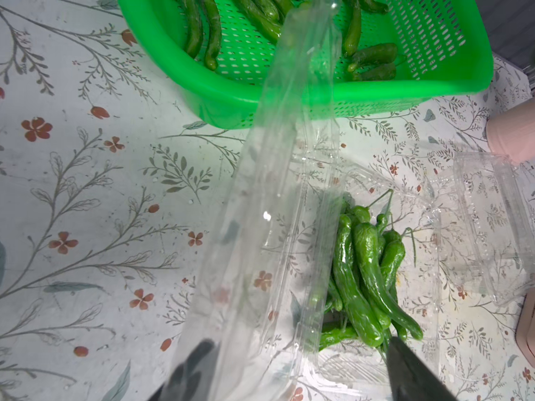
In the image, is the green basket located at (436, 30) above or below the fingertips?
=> The green basket located at (436, 30) appears above the fingertips in the image.
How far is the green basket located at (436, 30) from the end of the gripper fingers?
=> 15.6 in away.
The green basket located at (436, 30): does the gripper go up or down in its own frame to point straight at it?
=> Shift up.
